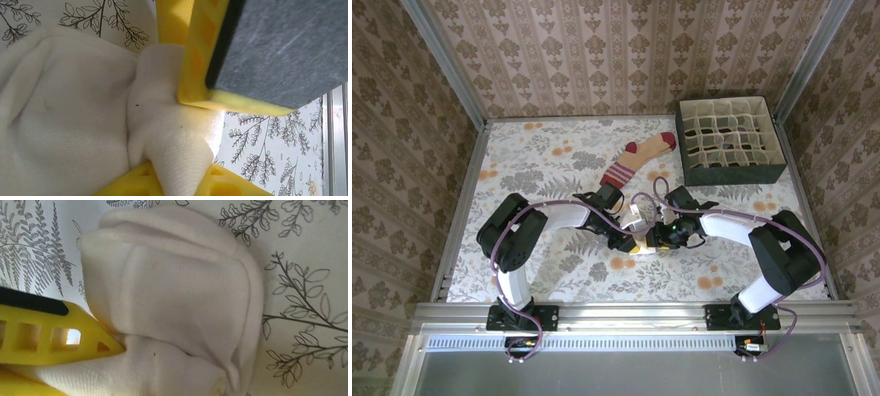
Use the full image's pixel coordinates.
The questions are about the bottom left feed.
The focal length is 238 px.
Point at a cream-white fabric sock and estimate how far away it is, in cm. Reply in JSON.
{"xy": [177, 294], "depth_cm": 9.1}
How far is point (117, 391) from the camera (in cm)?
8.9
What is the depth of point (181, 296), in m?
0.091
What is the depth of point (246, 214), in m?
0.076
